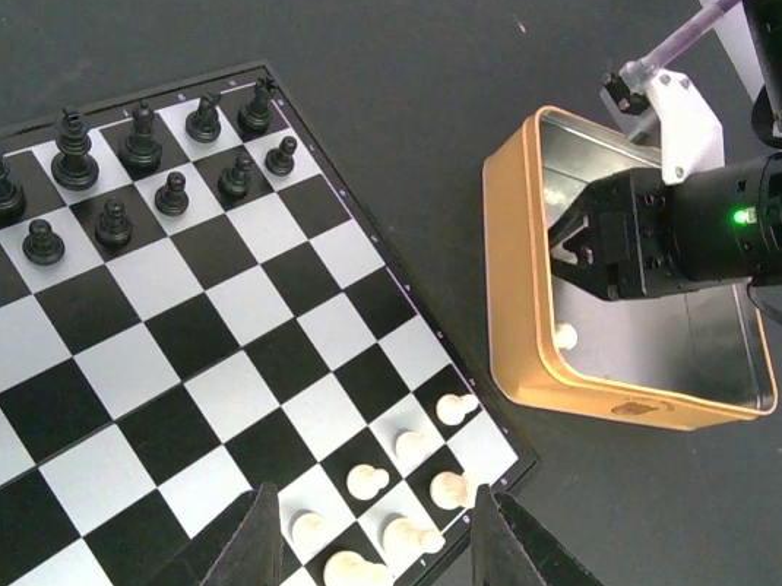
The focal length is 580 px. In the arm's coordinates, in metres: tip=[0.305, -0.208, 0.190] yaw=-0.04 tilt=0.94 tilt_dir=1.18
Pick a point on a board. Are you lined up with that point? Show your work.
Board: at (98, 399)
Where the gripper would land if lowered straight down: (206, 548)
Gap right in the picture ≈ -0.050 m
Gap up in the picture ≈ 0.055 m
Picture right, in the arm's axes = (cos(yaw), sin(yaw)) = (cos(-0.04), sin(-0.04)) = (0.999, -0.040)
Picture up, in the arm's axes = (-sin(yaw), cos(yaw)) = (0.040, 0.999)
Move = gap right × picture right + gap up × picture up = -0.050 × (0.999, -0.040) + 0.055 × (0.040, 0.999) = (-0.048, 0.057) m
New position = tip + move = (0.305, -0.208) + (-0.048, 0.057) = (0.257, -0.151) m
Distance to move = √((-0.048)² + 0.057²) = 0.075 m
Lined up (within 0.02 m)? 0.075 ≥ 0.02, so no
